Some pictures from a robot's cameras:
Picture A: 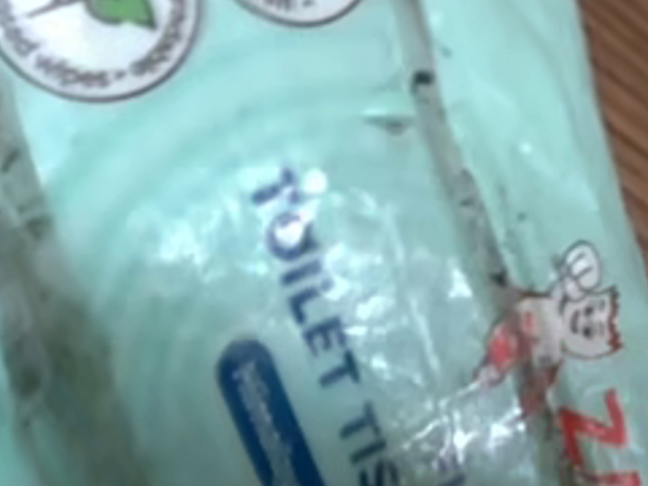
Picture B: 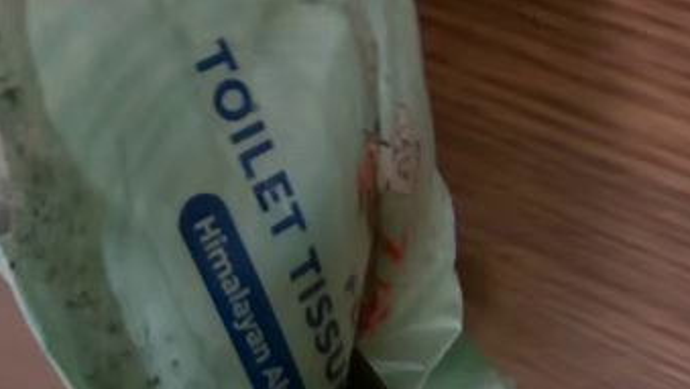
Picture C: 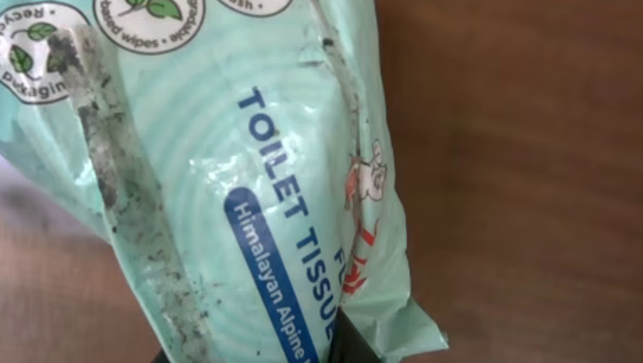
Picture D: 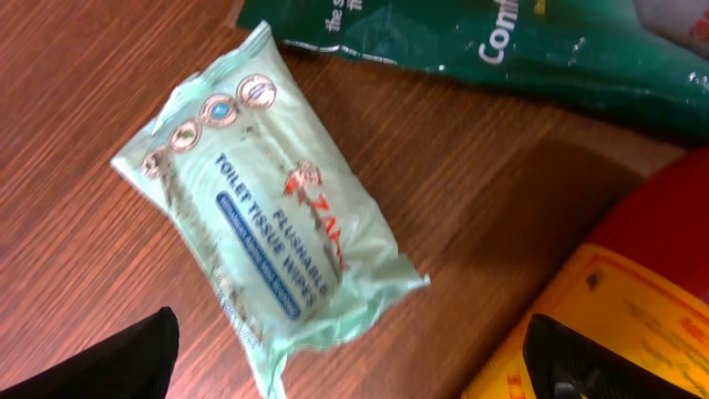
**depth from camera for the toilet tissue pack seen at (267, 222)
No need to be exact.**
12 cm

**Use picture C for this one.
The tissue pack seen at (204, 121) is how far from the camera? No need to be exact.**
6 cm

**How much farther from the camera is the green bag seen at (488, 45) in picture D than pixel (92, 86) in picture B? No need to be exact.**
8 cm

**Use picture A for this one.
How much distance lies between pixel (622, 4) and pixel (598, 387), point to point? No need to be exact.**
5 cm

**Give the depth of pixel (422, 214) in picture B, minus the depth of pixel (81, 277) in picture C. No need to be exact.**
-6 cm

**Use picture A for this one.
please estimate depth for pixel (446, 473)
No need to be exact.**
8 cm

